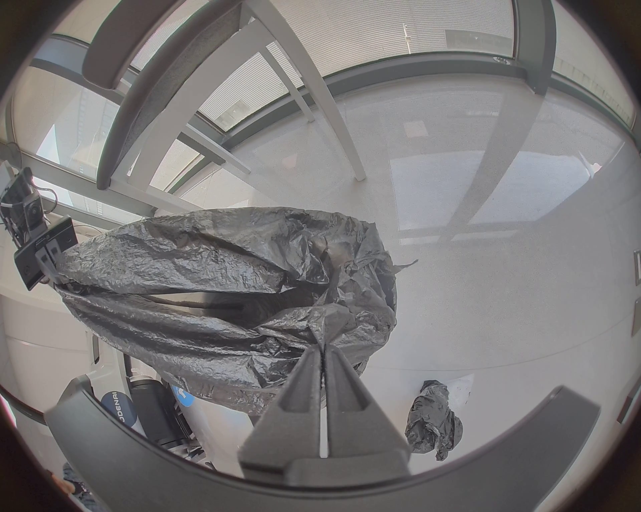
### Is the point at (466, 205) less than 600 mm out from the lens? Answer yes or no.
yes

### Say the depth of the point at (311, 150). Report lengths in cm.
It's about 51.0 cm away.

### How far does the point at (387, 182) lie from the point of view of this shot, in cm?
Roughly 38.2 cm from the viewpoint.

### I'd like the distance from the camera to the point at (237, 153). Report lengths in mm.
The point at (237, 153) sits about 727 mm away.

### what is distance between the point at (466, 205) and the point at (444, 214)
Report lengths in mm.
About 56 mm apart.

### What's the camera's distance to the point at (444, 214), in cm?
The point at (444, 214) sits about 31.1 cm away.

